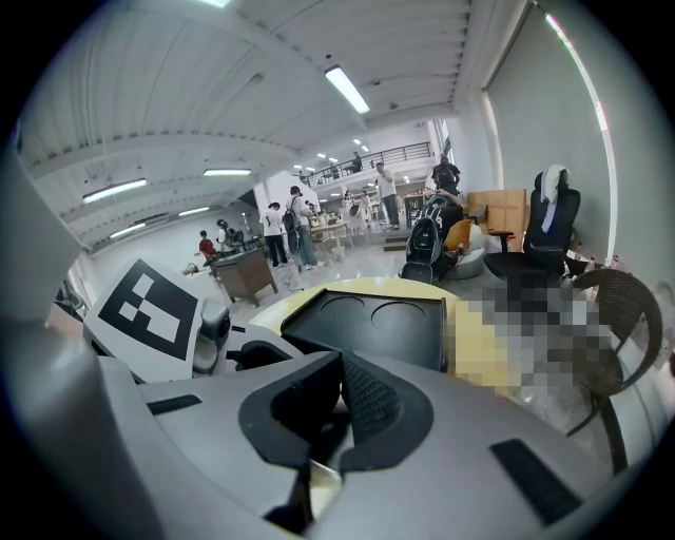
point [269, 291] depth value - 9 feet
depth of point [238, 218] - 17 feet
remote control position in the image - not in the image
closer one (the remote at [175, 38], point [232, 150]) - not in this picture
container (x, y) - [370, 321]
